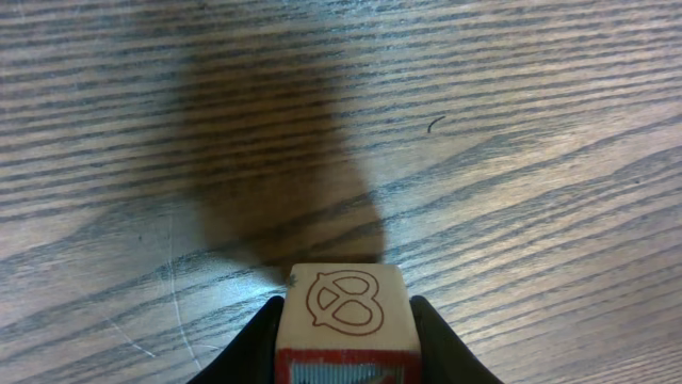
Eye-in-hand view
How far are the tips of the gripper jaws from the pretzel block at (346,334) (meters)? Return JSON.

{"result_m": 0.023}

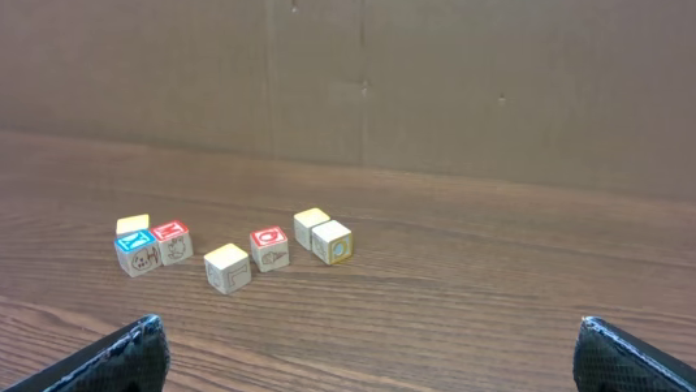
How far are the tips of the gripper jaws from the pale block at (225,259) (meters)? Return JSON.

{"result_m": 0.320}

